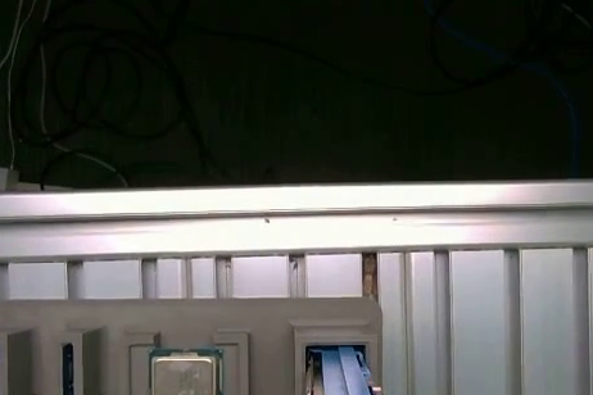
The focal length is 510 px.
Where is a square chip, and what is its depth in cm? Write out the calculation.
Position in the image: (185, 377)
Edges: (150, 386), (221, 386)
Size in pixels = 221 − 150 = 71 px
Actual size ≈ 3.5 cm
Depth = focal length × actual size ÷ size in pixels = 510 × 3.5 ÷ 71 = 25.1 cm
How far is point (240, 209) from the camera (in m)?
0.276
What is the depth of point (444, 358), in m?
0.284
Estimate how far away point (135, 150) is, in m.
1.090
